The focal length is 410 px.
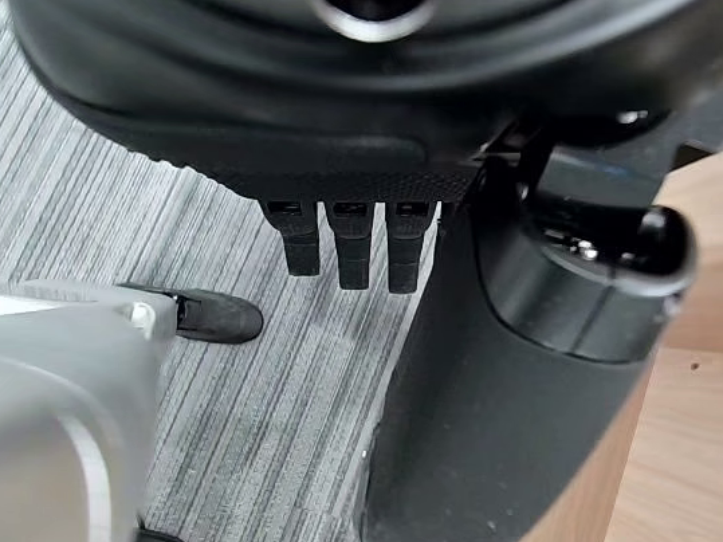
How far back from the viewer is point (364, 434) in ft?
2.023

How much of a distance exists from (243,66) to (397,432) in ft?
0.217

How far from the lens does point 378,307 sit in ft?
2.056

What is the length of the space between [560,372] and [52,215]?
61.8 centimetres

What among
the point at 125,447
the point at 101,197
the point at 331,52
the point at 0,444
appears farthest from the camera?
the point at 101,197

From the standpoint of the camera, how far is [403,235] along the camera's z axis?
137mm

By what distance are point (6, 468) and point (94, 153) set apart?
50.2 centimetres

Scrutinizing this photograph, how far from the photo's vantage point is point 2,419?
0.138 metres

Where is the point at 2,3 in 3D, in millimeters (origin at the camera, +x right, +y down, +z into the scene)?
(-433, -323, 516)

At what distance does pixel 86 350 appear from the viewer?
212mm

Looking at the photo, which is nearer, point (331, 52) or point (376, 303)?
point (331, 52)

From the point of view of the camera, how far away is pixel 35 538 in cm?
14.2

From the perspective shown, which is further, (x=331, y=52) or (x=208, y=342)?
(x=208, y=342)

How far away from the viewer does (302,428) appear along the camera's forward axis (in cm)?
59.3

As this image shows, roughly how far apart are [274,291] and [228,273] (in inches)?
2.57

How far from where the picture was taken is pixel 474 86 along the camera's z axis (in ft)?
0.147

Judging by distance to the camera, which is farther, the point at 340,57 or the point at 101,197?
the point at 101,197

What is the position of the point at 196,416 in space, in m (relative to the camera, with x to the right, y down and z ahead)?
(-0.217, 0.193, 0.558)

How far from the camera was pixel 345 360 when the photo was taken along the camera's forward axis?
2.005 feet

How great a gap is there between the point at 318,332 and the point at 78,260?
310mm

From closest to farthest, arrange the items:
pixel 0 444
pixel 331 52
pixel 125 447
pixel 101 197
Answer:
pixel 331 52, pixel 0 444, pixel 125 447, pixel 101 197

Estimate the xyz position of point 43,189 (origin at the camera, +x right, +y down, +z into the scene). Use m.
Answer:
(-0.381, -0.098, 0.520)

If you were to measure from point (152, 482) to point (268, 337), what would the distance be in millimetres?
228
